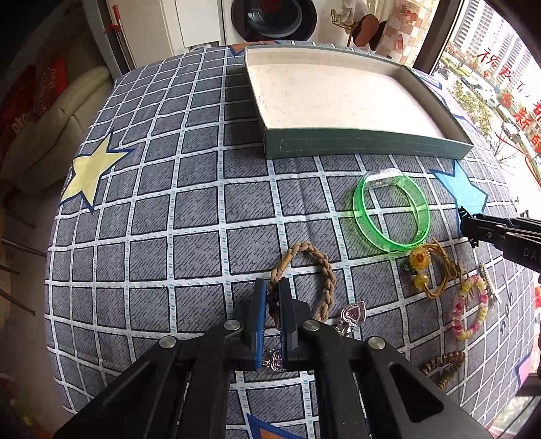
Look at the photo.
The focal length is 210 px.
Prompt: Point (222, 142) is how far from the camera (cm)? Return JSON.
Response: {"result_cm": 18.4}

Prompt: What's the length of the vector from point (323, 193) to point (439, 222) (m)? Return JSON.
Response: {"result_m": 0.129}

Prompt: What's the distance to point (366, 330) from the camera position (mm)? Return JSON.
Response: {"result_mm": 129}

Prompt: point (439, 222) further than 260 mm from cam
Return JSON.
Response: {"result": false}

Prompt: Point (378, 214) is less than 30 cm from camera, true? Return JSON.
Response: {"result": true}

